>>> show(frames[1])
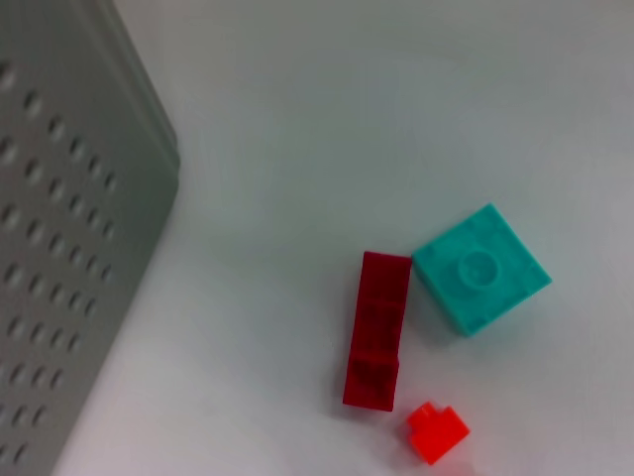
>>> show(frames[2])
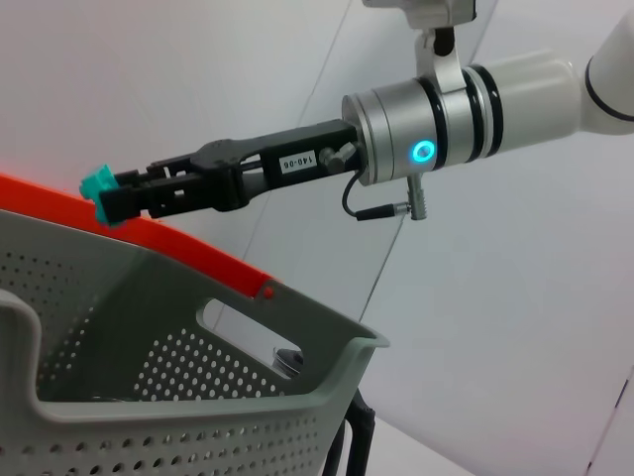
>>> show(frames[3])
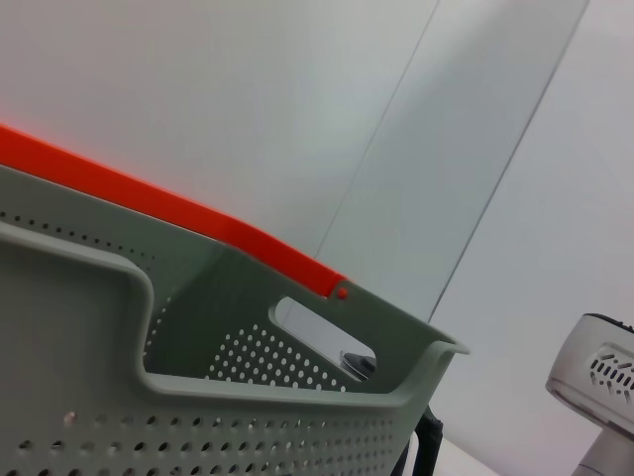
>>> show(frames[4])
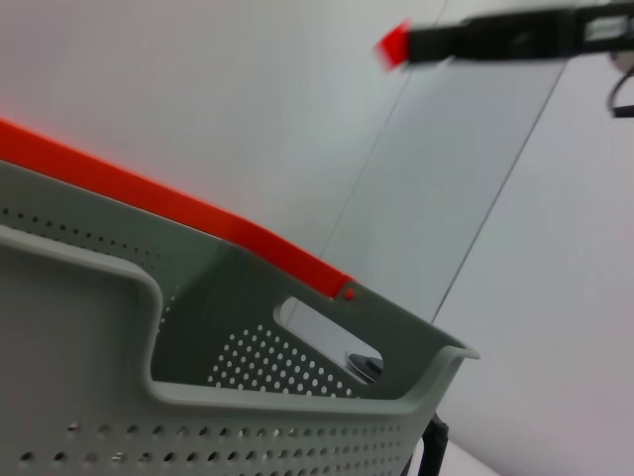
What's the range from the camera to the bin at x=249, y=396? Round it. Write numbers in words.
Twenty-two centimetres.
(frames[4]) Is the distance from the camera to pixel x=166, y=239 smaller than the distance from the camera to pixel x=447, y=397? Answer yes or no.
Yes.
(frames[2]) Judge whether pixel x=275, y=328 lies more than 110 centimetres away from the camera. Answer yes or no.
No.
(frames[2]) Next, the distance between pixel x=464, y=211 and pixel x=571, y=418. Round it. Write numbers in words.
Thirty-three centimetres.
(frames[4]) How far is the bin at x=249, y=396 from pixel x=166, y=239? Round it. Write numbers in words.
Twenty-eight centimetres.
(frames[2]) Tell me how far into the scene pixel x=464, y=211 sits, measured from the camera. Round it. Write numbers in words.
Ninety-three centimetres.
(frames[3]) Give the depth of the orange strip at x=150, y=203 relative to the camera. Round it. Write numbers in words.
Forty-seven centimetres.
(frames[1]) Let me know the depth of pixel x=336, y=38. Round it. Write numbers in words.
Twenty-three centimetres.
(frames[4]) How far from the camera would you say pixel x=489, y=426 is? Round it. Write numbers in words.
Ninety centimetres.
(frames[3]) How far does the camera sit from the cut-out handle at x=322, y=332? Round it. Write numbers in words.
Seventy-four centimetres.
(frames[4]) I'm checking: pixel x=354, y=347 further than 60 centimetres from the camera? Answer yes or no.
Yes.
